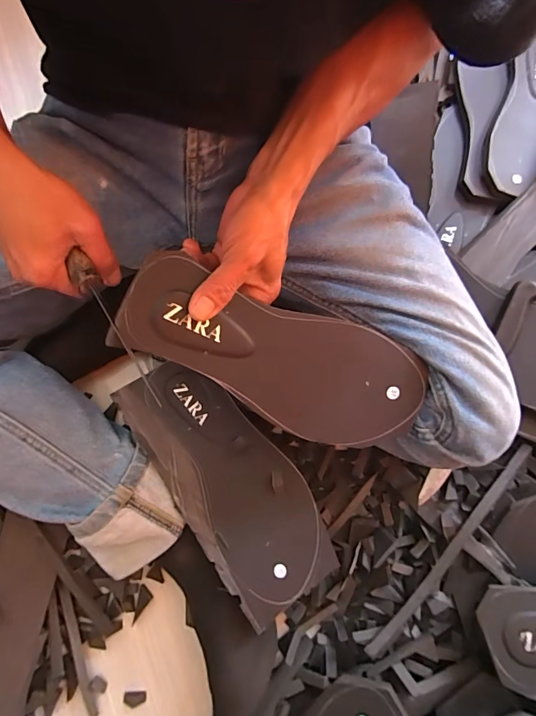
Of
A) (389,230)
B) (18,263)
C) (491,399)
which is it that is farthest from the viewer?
(389,230)

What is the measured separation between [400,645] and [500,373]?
0.29m

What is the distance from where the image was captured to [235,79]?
297mm

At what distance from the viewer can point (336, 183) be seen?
366 millimetres

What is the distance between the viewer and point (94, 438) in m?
0.37

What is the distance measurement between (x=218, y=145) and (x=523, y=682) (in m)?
0.52

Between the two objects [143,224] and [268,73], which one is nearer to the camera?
[268,73]

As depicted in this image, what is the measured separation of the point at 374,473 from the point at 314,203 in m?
0.28

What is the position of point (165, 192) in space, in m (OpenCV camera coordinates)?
(-0.095, -0.154, 0.357)

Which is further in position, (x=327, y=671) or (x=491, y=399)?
(x=327, y=671)

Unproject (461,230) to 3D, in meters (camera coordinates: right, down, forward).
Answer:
(0.237, -0.156, 0.481)

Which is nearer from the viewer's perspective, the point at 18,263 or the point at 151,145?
the point at 18,263

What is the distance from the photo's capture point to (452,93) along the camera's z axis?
1.690ft

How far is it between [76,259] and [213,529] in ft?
0.88

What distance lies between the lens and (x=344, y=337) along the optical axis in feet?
1.06

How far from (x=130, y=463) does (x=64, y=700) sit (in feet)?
0.85

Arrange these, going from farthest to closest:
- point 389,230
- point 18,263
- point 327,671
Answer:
point 327,671 > point 389,230 > point 18,263

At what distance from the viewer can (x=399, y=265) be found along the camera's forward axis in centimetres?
35.4

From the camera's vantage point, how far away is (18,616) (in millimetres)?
378

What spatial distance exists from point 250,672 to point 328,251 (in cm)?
39.4

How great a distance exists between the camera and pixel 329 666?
400 mm

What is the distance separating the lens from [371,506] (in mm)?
438

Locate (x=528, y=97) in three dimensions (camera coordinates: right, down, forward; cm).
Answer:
(33.5, -33.6, 50.1)
